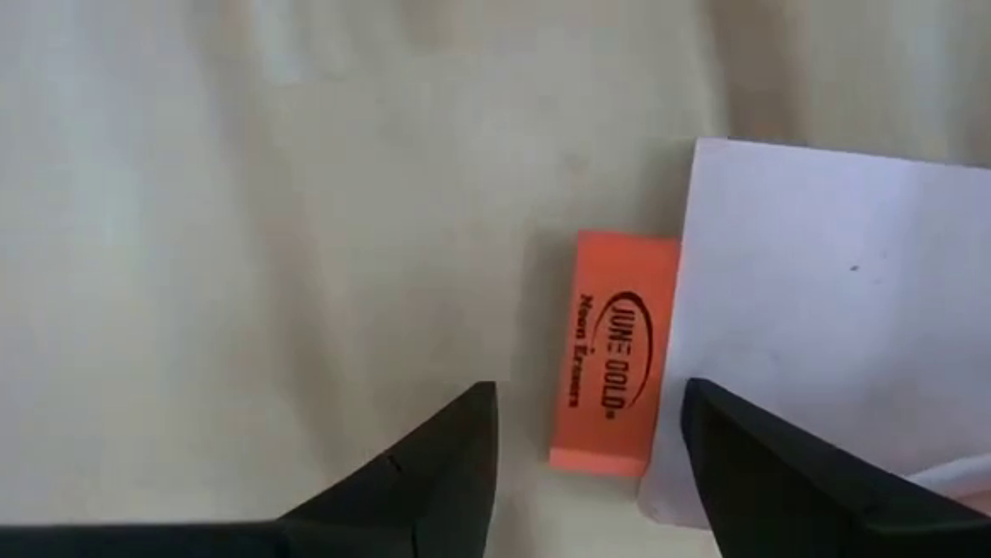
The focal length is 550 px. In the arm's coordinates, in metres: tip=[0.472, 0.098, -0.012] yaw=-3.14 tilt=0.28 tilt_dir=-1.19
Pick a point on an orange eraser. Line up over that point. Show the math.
Orange eraser: at (626, 264)
Where the gripper would land: (601, 401)
Error right in the image ≈ 0.004 m
Error up in the image ≈ 0.028 m
Image right, in the arm's axes = (cos(yaw), sin(yaw)) = (cos(-3.14), sin(-3.14)) = (-1.000, -0.002)
Image up, in the arm's axes = (-sin(yaw), cos(yaw)) = (0.002, -1.000)
Move = error right × image right + error up × image up = 0.004 × (-1.000, -0.002) + 0.028 × (0.002, -1.000) = (-0.004, -0.028) m
Target = tip + move = (0.472, 0.098) + (-0.004, -0.028) = (0.468, 0.070) m
Length of the move = √((-0.004)² + (-0.028)²) = 0.028 m
Lined up before moving (within 0.02 m)? 0.028 ≥ 0.02, so no
